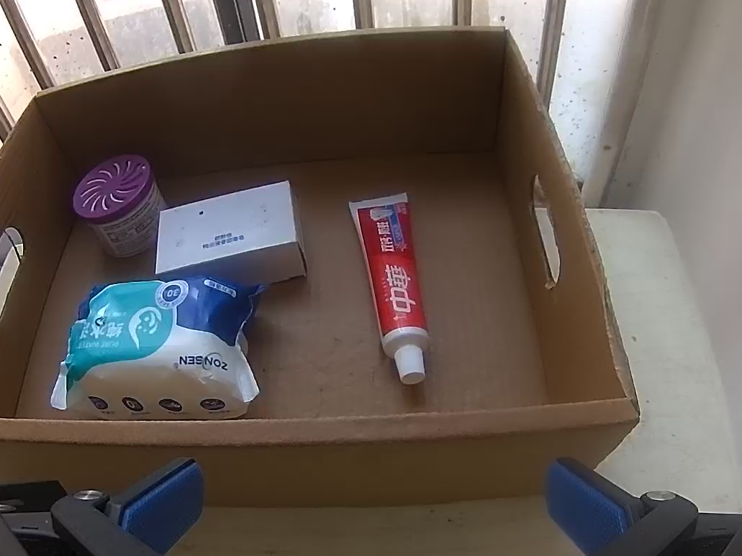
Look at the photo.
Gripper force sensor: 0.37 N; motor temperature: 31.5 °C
How wide should I open the fingers to get around the red toothpaste tube @ 394,294? In centimeters, please.
2.9

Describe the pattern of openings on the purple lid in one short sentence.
The purple lid has curved slots swirling out from its centre.

What depth would a depth sensor at the camera report for the blue-and-white wet wipes pack @ 158,348? In centimeters, please.
27.1

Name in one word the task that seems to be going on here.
Picking

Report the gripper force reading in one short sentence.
The gripper force reading is 0.37 N.

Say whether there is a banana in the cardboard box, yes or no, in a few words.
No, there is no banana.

